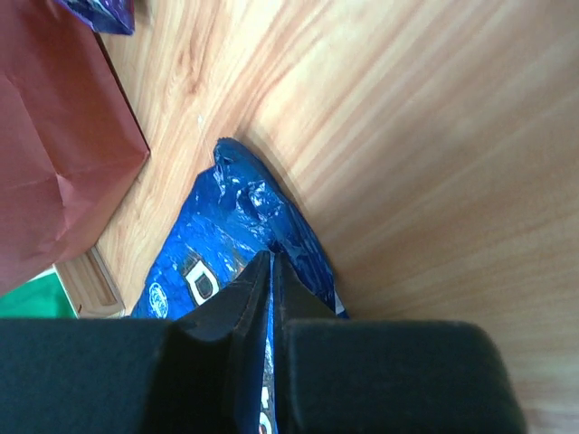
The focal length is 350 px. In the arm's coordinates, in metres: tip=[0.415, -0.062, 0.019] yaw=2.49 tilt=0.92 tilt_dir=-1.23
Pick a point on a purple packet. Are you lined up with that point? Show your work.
Purple packet: pixel (105, 15)
Going straight down, the gripper lands at: (282, 255)
Offset right in the picture ≈ -0.100 m
Offset up in the picture ≈ 0.098 m
Picture right, in the arm's axes = (cos(yaw), sin(yaw)) = (cos(2.49), sin(2.49)) = (-0.795, 0.606)
Picture up, in the arm's axes = (-sin(yaw), cos(yaw)) = (-0.606, -0.795)
Move = offset right × picture right + offset up × picture up = -0.100 × (-0.795, 0.606) + 0.098 × (-0.606, -0.795) = (0.020, -0.139) m
Target = tip + move = (0.415, -0.062) + (0.020, -0.139) = (0.435, -0.201) m
Distance to move = √(0.020² + (-0.139)²) = 0.140 m
Lined up (within 0.02 m)? 0.140 ≥ 0.02, so no
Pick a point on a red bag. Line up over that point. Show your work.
Red bag: pixel (73, 148)
Going straight down, the gripper lands at: (282, 255)
Offset right in the picture ≈ -0.134 m
Offset up in the picture ≈ 0.030 m
Picture right, in the arm's axes = (cos(yaw), sin(yaw)) = (cos(2.49), sin(2.49)) = (-0.795, 0.606)
Picture up, in the arm's axes = (-sin(yaw), cos(yaw)) = (-0.606, -0.795)
Move = offset right × picture right + offset up × picture up = -0.134 × (-0.795, 0.606) + 0.030 × (-0.606, -0.795) = (0.088, -0.105) m
Target = tip + move = (0.415, -0.062) + (0.088, -0.105) = (0.503, -0.167) m
Distance to move = √(0.088² + (-0.105)²) = 0.137 m
Already lined up (within 0.02 m)? 0.137 ≥ 0.02, so no
